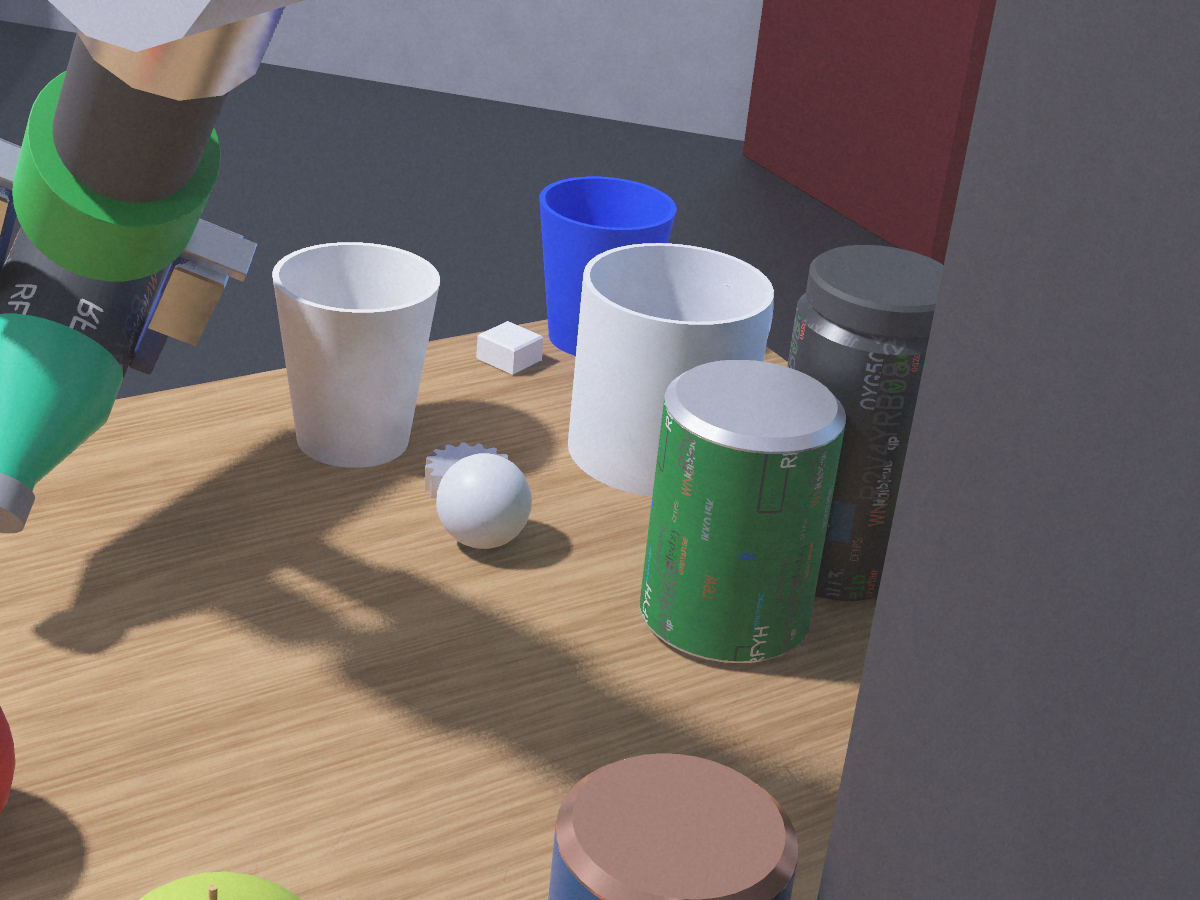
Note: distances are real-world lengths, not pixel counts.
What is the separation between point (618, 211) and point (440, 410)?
0.167m

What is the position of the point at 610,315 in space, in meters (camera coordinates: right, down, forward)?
(0.005, -0.062, 0.839)

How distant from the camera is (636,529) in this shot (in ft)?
2.773

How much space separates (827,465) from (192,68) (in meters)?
0.306

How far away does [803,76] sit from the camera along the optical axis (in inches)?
122.93

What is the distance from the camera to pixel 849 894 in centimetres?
43.7

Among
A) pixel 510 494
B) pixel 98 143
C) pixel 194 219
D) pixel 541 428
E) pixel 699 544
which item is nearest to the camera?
pixel 98 143

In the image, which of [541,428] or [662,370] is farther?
[541,428]

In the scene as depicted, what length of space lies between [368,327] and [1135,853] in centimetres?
63.3

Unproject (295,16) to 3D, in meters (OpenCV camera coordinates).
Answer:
(-0.584, -0.831, 3.474)

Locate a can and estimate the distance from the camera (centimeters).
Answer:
[740, 510], 71.7 centimeters

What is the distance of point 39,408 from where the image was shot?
27.95 inches

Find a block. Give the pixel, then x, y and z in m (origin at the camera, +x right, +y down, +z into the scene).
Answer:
(509,348), at (-0.048, -0.054, 0.961)

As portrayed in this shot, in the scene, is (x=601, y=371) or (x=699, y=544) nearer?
(x=699, y=544)

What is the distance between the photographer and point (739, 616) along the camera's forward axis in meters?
0.742

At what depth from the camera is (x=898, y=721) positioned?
1.295 feet

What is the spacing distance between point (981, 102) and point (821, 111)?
2790 mm

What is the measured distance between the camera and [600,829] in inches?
19.07

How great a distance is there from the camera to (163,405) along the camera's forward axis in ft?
2.975
